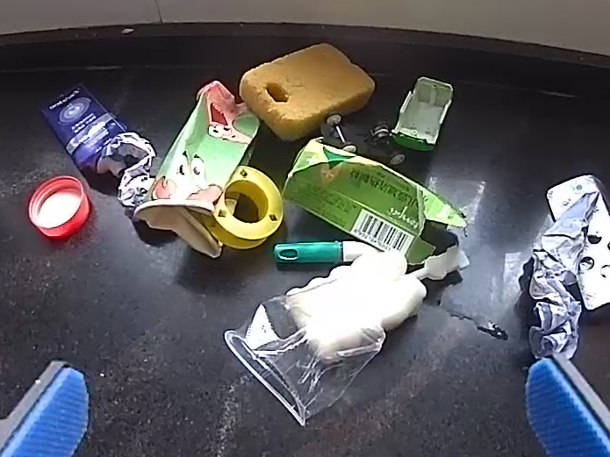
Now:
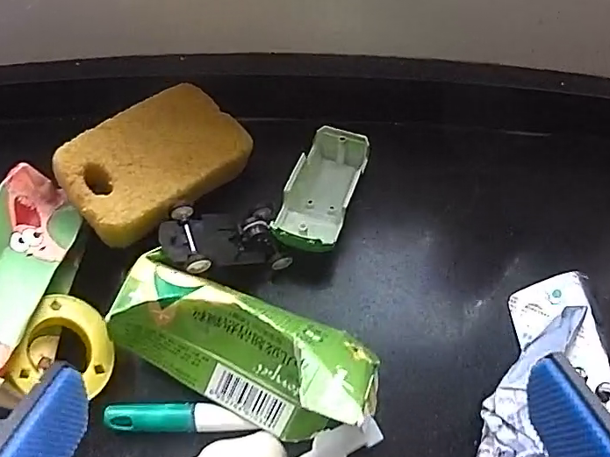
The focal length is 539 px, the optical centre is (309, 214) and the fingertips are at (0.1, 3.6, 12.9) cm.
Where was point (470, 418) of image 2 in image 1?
[525, 263]
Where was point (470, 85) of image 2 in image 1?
[521, 56]
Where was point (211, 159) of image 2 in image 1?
[350, 89]
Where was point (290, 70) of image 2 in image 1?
[399, 39]
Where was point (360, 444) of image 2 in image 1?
[455, 265]
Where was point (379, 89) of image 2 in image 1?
[459, 55]
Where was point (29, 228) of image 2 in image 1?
[220, 125]
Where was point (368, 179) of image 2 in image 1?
[452, 113]
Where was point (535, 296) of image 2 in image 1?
[564, 188]
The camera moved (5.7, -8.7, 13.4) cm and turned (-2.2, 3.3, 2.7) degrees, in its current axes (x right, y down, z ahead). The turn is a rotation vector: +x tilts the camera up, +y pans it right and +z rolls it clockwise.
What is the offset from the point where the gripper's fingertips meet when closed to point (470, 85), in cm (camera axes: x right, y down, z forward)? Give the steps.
Same point in image 1: (521, 56)
Lens distortion: too large to triangulate
Estimated depth: about 30.9 cm
Right of the camera: about 9.7 cm
Down from the camera: about -7.8 cm
Offset = (right, down, depth) - fingertips = (9.7, -7.8, 30.9) - (0.1, 3.6, 12.9) = (9.6, -11.4, 18.0) cm
Would closing now pinch that exact spot? no
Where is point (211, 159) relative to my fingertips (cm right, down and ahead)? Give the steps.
Same point in image 1: (350, 89)
Lens distortion: small
Without the rotation = (350, 89) rotated by (2.2, -3.3, -2.7) degrees = (313, 66)
Disparity in x = 313 - 211 = 102 px
Pixels from centre = 313 - 309 = 4 px
Depth = (focal length * move right - pixels from centre * move ahead) / disparity = (539 * 5.7 - 4 * 13.4) / 102 = (3072.3 - 53.6) / 102 = 3018.7 / 102 = 29.6 cm
Right of the camera = (x - centre x) * depth / focal length = (211 - 309) * 29.6 / 539 = -5.4 cm
Down from the camera = (y - centre y) * depth / focal length = (159 - 214) * 29.6 / 539 = -3.0 cm
Offset = (right, down, depth) - fingertips = (-5.4, -3.0, 29.6) - (0.1, 3.6, 12.9) = (-5.5, -6.6, 16.7) cm
Would closing now pinch that exact spot? no
